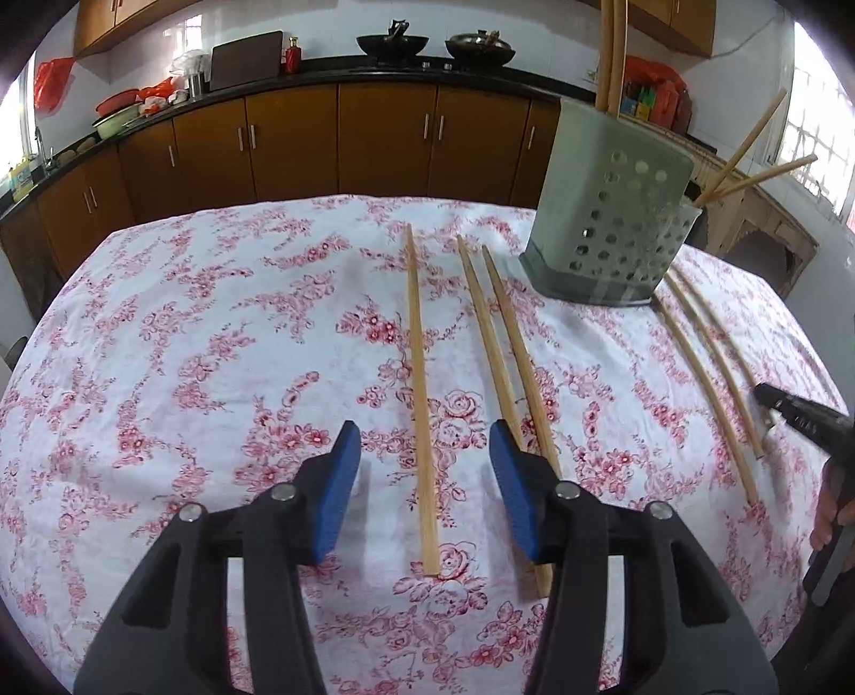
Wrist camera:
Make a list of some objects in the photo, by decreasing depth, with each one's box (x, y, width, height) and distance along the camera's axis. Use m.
green plastic utensil holder: [520, 99, 181, 207], 0.182 m
wooden chopstick: [481, 245, 81, 233], 0.173 m
wooden chopstick: [406, 223, 34, 353], 0.139 m
wooden chopstick: [457, 235, 95, 363], 0.112 m

